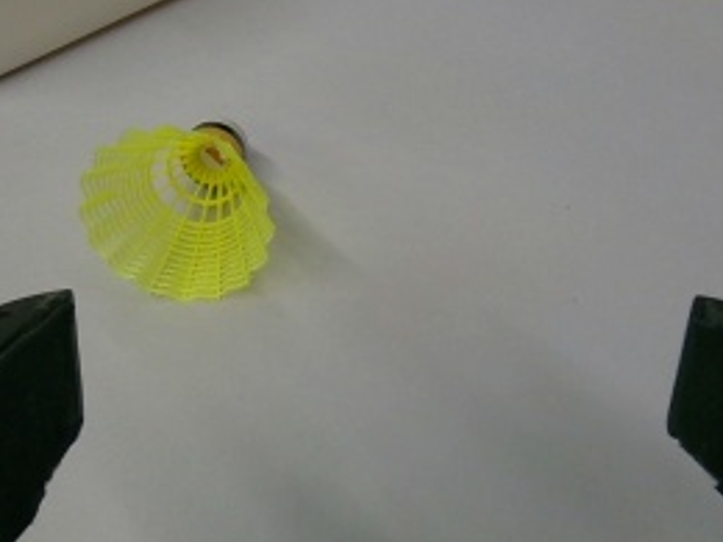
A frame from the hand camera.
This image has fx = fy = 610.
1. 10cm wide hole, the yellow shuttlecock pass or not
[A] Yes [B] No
[A] Yes
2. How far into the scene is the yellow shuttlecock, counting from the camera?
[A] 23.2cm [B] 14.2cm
[A] 23.2cm
